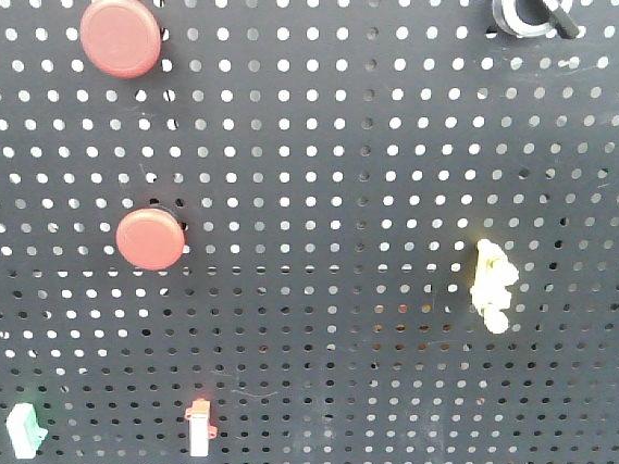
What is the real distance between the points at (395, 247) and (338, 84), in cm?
10.7
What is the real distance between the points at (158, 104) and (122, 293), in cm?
12.6
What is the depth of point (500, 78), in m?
0.296
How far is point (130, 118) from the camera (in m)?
0.302
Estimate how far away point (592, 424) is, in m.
0.406
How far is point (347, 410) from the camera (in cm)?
40.0
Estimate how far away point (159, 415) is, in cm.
39.9
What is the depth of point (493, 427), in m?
0.406
